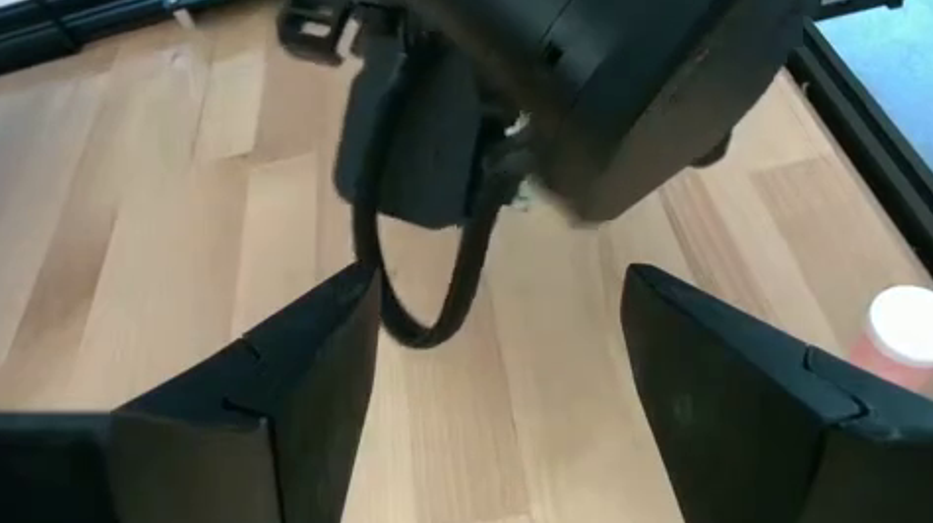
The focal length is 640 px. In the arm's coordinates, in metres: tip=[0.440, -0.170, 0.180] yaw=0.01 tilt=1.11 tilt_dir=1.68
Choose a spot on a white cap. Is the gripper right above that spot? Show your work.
White cap: pixel (920, 335)
Spot straight below the gripper: below the image
Error right in the image ≈ 0.120 m
Error up in the image ≈ 0.042 m
Image right, in the arm's axes = (cos(yaw), sin(yaw)) = (cos(0.01), sin(0.01)) = (1.000, 0.010)
Image up, in the arm's axes = (-sin(yaw), cos(yaw)) = (-0.010, 1.000)
Move = error right · image right + error up · image up = 0.120 · (1.000, 0.010) + 0.042 · (-0.010, 1.000) = (0.120, 0.043) m
Goal = tip + move = (0.440, -0.170) + (0.120, 0.043) = (0.560, -0.127) m
Distance to move = √(0.120² + 0.043²) = 0.127 m
Lined up (within 0.02 m)? 0.127 ≥ 0.02, so no
